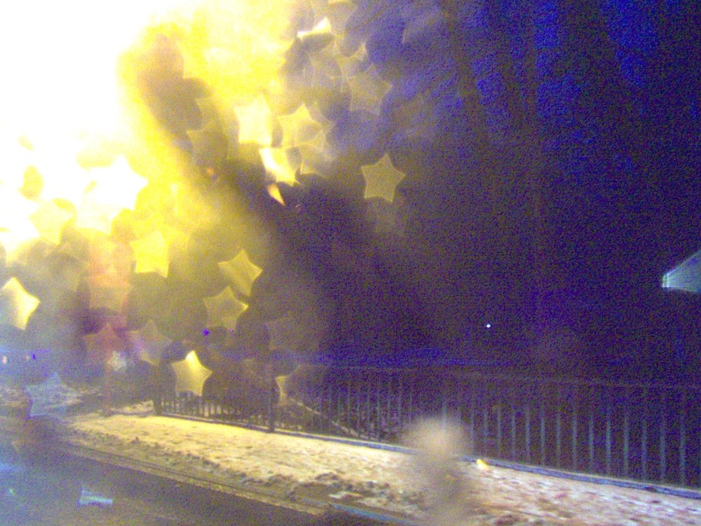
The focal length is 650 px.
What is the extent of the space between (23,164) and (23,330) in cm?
3710

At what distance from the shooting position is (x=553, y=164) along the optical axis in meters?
13.5

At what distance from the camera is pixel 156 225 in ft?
61.0

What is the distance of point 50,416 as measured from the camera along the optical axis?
1107cm

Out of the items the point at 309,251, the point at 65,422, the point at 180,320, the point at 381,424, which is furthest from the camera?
the point at 180,320

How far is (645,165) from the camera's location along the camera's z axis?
721 inches

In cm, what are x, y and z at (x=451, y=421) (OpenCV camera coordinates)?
(227, 349, 1473)

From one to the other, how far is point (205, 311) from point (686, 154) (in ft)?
186

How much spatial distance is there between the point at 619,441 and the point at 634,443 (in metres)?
0.56

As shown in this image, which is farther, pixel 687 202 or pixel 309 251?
pixel 687 202

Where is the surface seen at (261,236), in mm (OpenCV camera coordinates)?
(-2538, -718, 18532)

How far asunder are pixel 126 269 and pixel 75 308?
41761 mm

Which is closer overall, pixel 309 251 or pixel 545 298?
pixel 545 298

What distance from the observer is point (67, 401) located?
12673mm

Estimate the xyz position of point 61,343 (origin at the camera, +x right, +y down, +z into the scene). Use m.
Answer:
(-20.28, 5.45, 44.66)

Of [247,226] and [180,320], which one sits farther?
[180,320]

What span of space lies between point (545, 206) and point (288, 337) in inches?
1659

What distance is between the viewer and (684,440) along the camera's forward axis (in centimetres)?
1782

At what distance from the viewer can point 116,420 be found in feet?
34.8

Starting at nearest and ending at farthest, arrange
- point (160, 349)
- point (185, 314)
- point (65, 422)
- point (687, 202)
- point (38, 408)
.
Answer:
point (65, 422), point (38, 408), point (687, 202), point (160, 349), point (185, 314)

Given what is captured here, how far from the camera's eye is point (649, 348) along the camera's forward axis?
2272cm

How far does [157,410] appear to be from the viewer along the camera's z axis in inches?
465

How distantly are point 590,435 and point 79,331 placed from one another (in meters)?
38.5
